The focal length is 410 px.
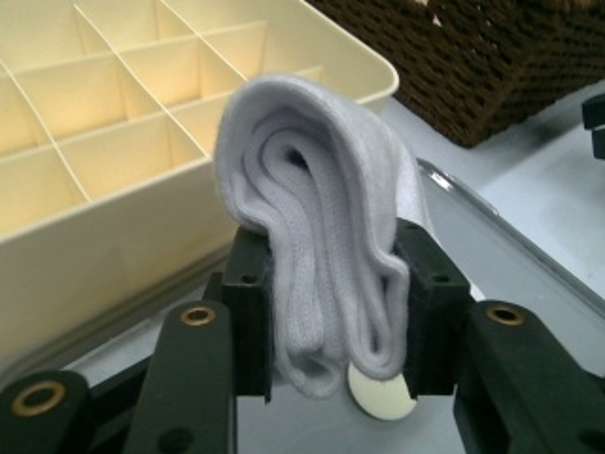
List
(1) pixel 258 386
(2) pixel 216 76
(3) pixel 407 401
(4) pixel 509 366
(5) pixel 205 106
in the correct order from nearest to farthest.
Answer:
1. (4) pixel 509 366
2. (1) pixel 258 386
3. (3) pixel 407 401
4. (5) pixel 205 106
5. (2) pixel 216 76

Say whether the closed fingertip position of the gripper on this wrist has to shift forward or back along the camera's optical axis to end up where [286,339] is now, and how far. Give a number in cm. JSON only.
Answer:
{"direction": "back", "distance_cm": 2.6}

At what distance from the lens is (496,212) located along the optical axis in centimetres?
28.7

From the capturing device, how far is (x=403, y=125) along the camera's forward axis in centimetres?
33.7

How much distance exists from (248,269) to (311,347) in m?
0.02

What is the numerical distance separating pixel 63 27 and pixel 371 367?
0.30 m

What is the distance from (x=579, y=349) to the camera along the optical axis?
23.6 centimetres

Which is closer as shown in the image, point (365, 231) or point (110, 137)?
point (365, 231)

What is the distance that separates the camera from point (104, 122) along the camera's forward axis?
0.26 m

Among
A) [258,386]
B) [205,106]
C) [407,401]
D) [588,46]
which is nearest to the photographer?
[258,386]

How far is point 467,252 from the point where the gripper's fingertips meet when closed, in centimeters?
18.1

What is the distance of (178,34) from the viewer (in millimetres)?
287

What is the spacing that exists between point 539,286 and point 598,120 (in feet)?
0.50

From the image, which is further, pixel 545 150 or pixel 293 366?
pixel 545 150

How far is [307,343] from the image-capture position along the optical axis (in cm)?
8.7

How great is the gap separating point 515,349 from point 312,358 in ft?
0.14

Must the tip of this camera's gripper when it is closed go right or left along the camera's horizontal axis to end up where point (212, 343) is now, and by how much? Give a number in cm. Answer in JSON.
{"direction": "left", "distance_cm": 1.9}

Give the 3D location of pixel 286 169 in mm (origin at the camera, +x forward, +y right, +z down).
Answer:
(96, -4, -14)

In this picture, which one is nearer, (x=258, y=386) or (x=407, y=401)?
(x=258, y=386)

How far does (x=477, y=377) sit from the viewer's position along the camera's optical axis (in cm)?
7.1

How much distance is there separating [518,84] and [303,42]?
6.14 inches

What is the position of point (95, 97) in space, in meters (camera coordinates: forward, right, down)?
(0.247, -0.128, -0.080)

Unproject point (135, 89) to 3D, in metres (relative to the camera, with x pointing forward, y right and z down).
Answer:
(0.234, -0.097, -0.080)

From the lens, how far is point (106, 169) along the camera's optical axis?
21.3 centimetres

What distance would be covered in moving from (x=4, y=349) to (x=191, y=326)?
144 millimetres

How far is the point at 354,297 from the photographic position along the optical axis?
9.0 centimetres

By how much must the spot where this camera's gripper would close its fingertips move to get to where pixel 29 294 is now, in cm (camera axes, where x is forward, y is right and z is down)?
(3.4, -10.7, 1.7)
